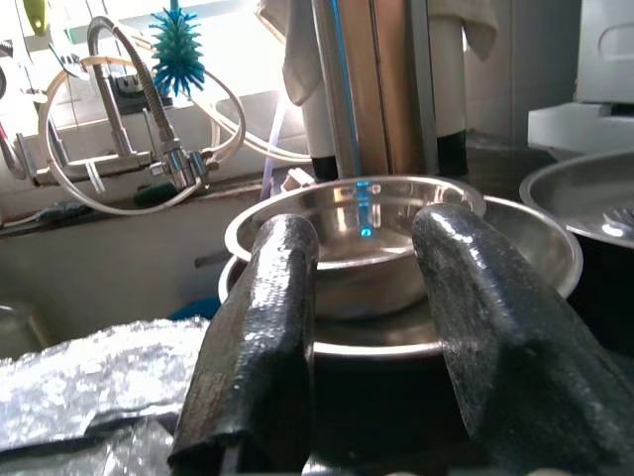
The point at (133, 228) and the point at (608, 163) differ in depth, and the closer of them is the point at (608, 163).
The distance from the camera to the point at (388, 78) exceeds that to the point at (346, 292) by 18 centimeters.
In this image, the depth of the point at (285, 60) is roughly 45 centimeters.
The direct distance between the point at (346, 292) and the point at (608, 163) works out to 24 centimeters.
From where the picture was taken, the point at (322, 456) is about 14 centimeters away.
In this image, the depth of the point at (285, 153) is roughly 55 centimeters.
The point at (322, 456) and the point at (285, 60) sit about 42 centimeters from each other.
